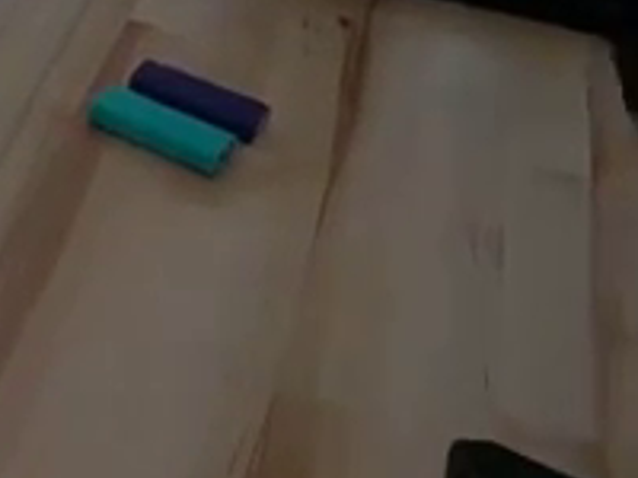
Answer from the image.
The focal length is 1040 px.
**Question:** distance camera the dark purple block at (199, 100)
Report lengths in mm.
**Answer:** 556

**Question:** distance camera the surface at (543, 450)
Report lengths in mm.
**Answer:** 448

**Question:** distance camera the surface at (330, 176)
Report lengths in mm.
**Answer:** 556

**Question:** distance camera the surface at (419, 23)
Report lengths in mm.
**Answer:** 693

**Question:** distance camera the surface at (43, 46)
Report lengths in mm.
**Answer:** 589

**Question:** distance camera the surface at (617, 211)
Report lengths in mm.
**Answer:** 588

